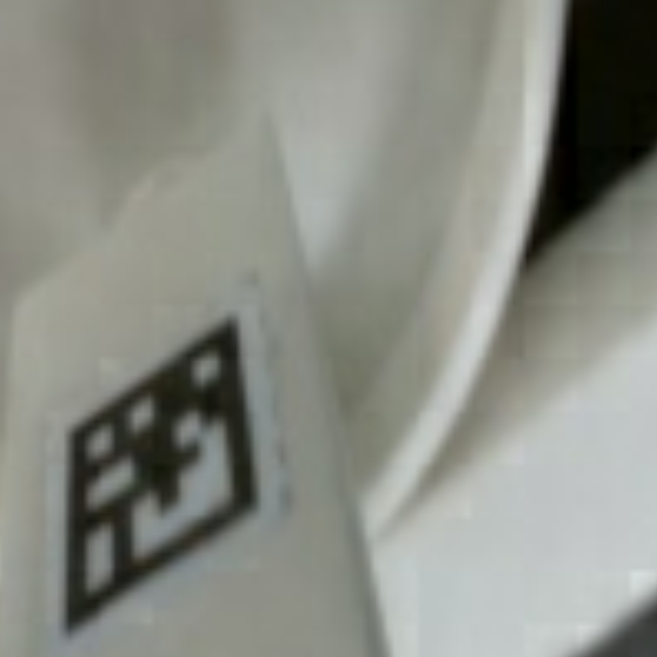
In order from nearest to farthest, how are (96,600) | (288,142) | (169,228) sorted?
(96,600) < (169,228) < (288,142)

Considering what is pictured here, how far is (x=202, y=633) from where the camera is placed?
0.282 feet

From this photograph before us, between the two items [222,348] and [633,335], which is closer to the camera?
[222,348]

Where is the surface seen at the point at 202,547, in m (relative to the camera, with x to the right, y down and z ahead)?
(-0.011, 0.011, 0.092)

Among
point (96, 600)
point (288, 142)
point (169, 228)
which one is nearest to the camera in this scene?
point (96, 600)

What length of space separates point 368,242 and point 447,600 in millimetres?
31

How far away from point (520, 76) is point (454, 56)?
0.040 feet

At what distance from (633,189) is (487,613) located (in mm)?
45

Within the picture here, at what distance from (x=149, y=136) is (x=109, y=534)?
0.056 m

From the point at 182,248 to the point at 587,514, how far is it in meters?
0.056

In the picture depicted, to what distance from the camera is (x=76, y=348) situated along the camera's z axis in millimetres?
118

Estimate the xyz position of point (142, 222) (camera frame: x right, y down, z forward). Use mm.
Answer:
(-23, -8, 131)

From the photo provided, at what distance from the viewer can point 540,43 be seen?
0.448 feet

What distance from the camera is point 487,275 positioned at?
0.140m

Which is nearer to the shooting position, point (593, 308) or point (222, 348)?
point (222, 348)

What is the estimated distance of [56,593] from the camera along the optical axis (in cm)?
9.4

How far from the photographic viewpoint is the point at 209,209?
0.129 meters

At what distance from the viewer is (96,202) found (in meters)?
0.148

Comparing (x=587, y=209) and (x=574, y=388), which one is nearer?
(x=574, y=388)

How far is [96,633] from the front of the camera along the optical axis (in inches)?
3.52

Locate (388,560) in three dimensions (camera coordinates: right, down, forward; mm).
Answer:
(8, 17, 138)

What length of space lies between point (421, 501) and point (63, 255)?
0.178 feet

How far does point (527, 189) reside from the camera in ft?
0.453
